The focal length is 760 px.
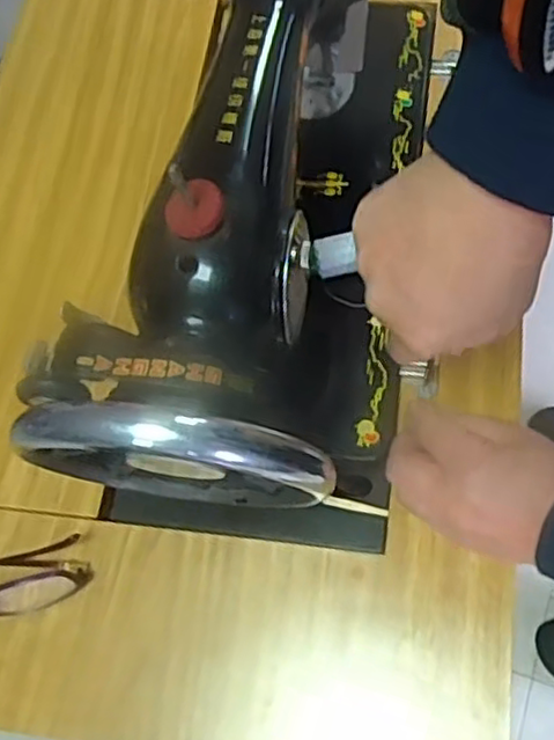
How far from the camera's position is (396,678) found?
1.453 ft

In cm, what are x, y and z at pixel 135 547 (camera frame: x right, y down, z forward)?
(-8.4, 10.6, 48.3)

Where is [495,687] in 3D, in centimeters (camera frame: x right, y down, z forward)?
(12.3, 17.6, 43.2)

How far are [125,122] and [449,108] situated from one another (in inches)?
14.23

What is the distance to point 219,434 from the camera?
0.936ft

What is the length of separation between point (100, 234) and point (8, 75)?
6.74 inches

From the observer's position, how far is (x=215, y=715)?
45.1cm

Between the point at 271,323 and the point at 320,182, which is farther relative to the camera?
the point at 320,182

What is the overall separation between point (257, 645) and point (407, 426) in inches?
6.06

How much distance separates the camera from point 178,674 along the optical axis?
46.3cm

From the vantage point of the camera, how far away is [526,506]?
40.9cm

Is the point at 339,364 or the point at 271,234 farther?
the point at 339,364

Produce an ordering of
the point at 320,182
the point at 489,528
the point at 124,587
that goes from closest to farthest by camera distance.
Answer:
the point at 489,528 → the point at 124,587 → the point at 320,182

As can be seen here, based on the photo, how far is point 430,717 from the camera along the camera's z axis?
0.433 meters

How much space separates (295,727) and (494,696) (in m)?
0.111

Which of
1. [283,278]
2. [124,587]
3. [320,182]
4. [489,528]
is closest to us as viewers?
[283,278]

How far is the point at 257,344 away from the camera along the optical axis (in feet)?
1.190

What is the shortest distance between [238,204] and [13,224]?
0.284 metres

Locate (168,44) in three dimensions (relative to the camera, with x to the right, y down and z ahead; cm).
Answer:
(-8.8, -26.6, 60.8)

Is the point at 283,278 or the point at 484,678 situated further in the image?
the point at 484,678

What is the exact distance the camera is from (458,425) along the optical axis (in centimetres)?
44.8

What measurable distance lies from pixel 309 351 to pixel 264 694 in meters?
0.202

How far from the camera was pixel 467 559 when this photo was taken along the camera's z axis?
0.454 m
